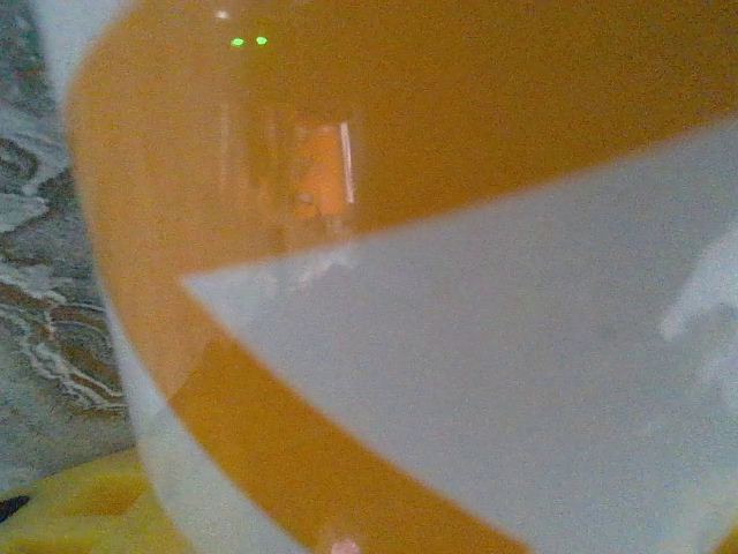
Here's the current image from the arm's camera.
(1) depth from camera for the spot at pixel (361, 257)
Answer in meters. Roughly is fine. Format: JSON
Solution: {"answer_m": 0.07}
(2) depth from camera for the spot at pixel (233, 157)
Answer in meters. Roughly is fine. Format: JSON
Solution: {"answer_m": 0.06}
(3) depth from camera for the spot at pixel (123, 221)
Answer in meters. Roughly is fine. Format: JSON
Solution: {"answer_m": 0.06}
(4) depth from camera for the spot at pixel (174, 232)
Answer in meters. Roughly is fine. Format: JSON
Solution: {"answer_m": 0.06}
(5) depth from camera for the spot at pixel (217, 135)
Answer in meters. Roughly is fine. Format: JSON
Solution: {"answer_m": 0.06}
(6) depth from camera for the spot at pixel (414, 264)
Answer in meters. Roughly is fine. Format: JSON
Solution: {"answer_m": 0.07}
